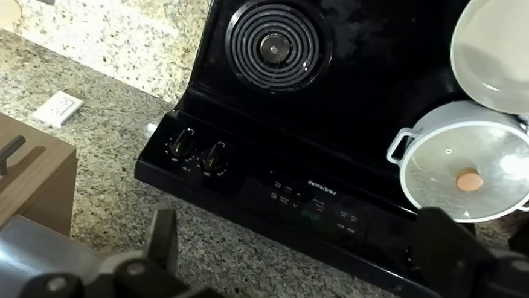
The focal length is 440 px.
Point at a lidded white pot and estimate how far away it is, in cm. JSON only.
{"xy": [491, 164], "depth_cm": 86.9}
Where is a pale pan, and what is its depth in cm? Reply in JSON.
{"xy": [528, 38], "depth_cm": 80.6}
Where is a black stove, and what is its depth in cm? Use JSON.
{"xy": [369, 85], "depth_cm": 96.5}
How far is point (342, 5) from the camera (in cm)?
88.1
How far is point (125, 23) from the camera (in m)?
1.102
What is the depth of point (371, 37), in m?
0.902
